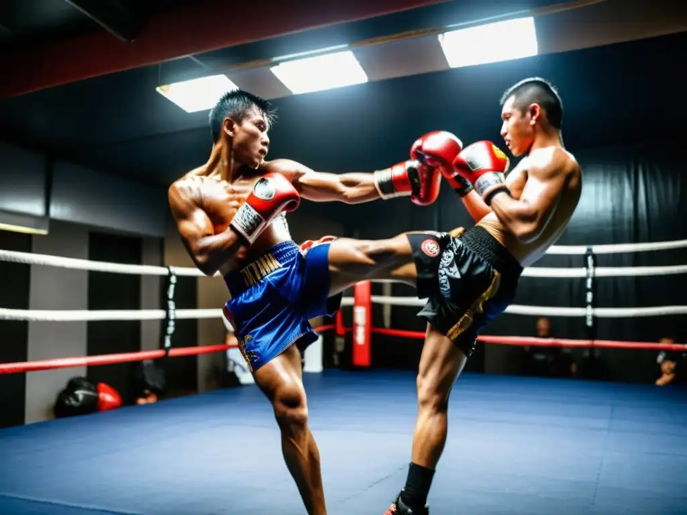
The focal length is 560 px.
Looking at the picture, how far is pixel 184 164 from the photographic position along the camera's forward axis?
18.9 feet

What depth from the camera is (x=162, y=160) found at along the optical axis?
5.55m

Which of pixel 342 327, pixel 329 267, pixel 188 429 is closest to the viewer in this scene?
pixel 329 267

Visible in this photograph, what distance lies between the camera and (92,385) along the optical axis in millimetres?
4793

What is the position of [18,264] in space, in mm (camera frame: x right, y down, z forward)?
(-3149, 68, 5457)

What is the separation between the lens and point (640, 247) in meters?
4.20

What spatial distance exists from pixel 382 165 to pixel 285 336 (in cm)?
465

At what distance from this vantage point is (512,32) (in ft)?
11.3

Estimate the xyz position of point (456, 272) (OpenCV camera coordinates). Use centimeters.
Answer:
(30, 4, 150)

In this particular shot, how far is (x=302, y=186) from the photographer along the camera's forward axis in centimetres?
190

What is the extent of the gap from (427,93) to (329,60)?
888 millimetres

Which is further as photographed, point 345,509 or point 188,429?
point 188,429

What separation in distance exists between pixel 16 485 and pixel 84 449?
51 cm

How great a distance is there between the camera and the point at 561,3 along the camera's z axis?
291 cm

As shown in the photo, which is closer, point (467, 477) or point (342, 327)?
point (467, 477)

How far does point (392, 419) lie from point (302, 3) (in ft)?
7.51

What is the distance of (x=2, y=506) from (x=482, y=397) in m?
2.81

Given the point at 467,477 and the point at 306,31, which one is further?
the point at 306,31

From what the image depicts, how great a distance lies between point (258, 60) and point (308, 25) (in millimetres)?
771

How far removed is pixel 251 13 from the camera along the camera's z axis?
10.3 ft

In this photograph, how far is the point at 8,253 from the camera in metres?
2.73

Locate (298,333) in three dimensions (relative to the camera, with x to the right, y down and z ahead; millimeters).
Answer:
(-122, 208, 1537)

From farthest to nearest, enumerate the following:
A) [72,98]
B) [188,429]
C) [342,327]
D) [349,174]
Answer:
[342,327] > [72,98] > [188,429] > [349,174]
